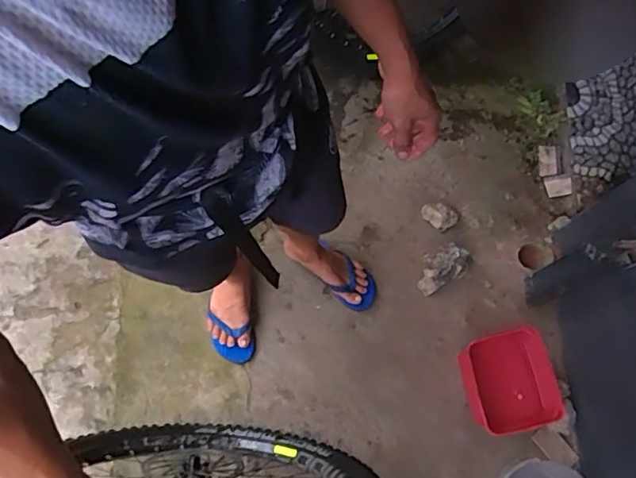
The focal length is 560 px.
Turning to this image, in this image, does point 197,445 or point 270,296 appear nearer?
point 197,445

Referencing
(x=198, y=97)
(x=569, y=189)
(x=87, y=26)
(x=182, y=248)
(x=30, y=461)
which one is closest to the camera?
(x=87, y=26)

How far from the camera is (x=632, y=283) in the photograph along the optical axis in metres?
1.10

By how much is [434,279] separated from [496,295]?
0.589ft

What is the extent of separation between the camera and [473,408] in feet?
4.21

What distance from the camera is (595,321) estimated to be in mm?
1231

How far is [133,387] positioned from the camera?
52.09 inches

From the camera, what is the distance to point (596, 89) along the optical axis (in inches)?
61.81

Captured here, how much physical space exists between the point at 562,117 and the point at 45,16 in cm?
156.1

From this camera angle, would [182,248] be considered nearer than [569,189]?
Yes

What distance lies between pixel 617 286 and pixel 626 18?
93.3cm

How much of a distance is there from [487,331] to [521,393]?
16.1 centimetres

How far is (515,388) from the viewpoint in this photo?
1.31 m

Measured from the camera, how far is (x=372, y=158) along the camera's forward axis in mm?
1526

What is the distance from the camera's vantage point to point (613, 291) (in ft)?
3.83

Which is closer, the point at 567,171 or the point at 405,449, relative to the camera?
the point at 405,449

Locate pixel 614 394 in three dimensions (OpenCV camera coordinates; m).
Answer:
(0.623, 0.326, 1.167)

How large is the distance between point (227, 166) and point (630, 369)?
1.01 metres

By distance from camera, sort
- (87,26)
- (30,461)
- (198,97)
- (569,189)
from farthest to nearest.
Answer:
(569,189), (30,461), (198,97), (87,26)

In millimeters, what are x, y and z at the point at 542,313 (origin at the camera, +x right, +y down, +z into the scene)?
(558, 184, 1377)

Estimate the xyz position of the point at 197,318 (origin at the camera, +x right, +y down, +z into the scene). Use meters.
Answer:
(-0.300, 0.199, 1.384)

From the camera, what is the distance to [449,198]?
149.8 centimetres

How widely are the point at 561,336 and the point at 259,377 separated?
2.417 feet
